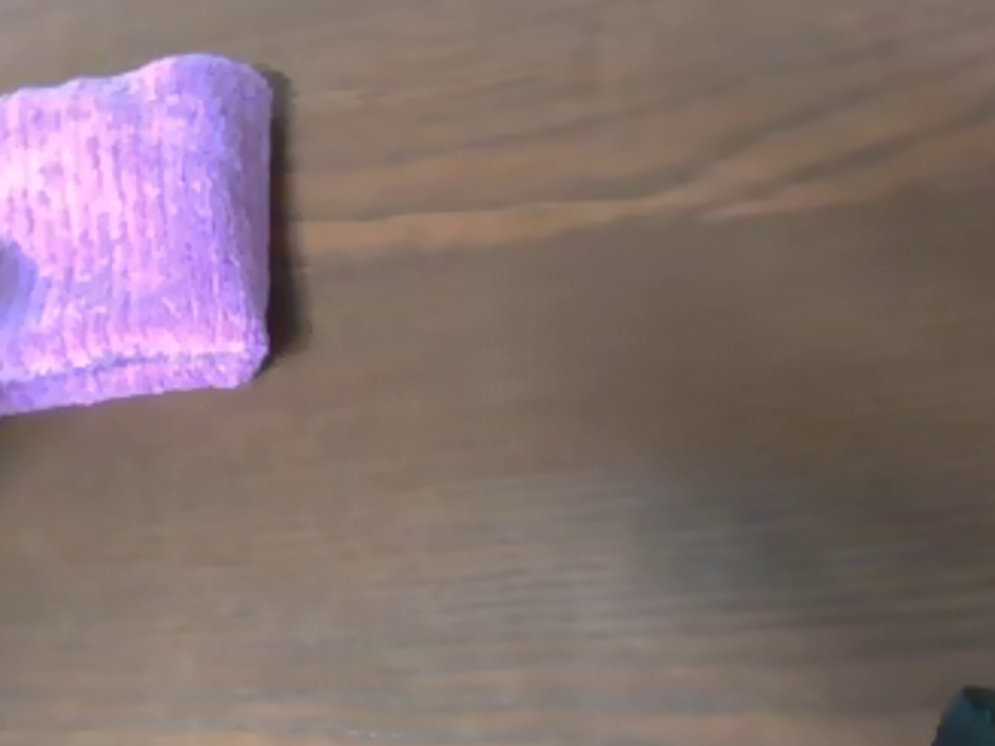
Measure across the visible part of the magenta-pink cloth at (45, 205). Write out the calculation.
Actual size ~ 12.1 cm
Endpoints: (31, 89), (70, 405)
Size in the image = sqrt((70 - 31)**2 + (405 - 89)**2) = 318 px
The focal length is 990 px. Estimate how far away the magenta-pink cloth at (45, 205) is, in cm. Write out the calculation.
Distance from the camera = focal length * actual size / size in the image = 990 * 12.1 / 318 = 37.7 cm
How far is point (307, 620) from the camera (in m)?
0.303
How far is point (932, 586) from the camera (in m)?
0.269
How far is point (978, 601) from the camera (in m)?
0.264
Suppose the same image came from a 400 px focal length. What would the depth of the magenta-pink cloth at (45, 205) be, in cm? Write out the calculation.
Distance from the camera = focal length * actual size / size in the image = 400 * 12.1 / 318 = 15.2 cm
